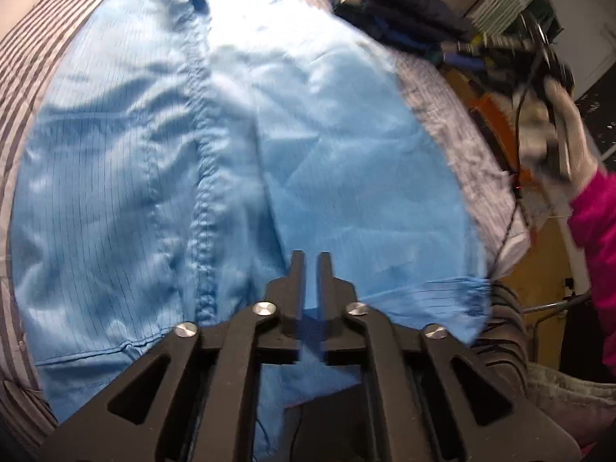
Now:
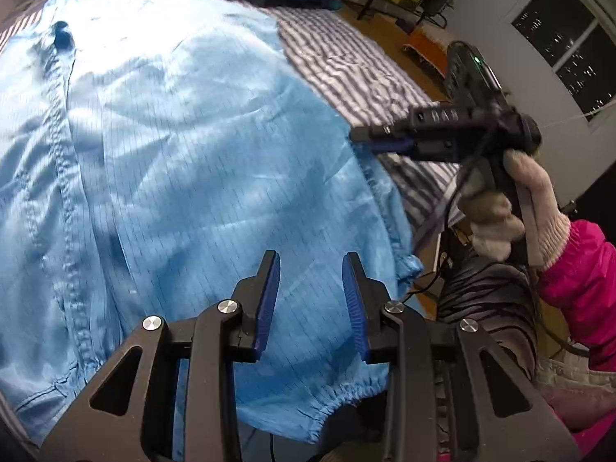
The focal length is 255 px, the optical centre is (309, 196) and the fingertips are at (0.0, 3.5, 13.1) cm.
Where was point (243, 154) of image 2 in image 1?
[384, 175]
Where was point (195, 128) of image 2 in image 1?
[343, 137]
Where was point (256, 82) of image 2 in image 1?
[393, 115]
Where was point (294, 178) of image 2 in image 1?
[425, 208]
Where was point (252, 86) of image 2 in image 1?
[391, 118]
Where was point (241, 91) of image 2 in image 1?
[381, 118]
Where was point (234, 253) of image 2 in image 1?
[374, 256]
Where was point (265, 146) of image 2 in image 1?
[402, 174]
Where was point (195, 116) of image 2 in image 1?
[342, 127]
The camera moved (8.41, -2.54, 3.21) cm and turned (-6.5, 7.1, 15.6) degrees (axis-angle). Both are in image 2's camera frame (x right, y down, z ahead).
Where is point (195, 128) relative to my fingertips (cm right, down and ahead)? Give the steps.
Match in image 1: (343, 137)
Lens distortion: too large to triangulate
Estimated depth ≈ 19.8 cm
Right of the camera ≈ -9.8 cm
Down from the camera ≈ -5.9 cm
Offset = (right, down, depth) - fingertips = (-9.8, -5.9, 19.8) - (0.0, 3.5, 13.1) = (-9.8, -9.4, 6.7) cm
Between the fingers? no
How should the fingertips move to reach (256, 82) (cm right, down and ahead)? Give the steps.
Match in image 1: (393, 115)
Lens distortion: too large to triangulate
Estimated depth ≈ 23.2 cm
Right of the camera ≈ -5.4 cm
Down from the camera ≈ -11.4 cm
Offset = (right, down, depth) - fingertips = (-5.4, -11.4, 23.2) - (0.0, 3.5, 13.1) = (-5.4, -14.9, 10.1) cm
Between the fingers? no
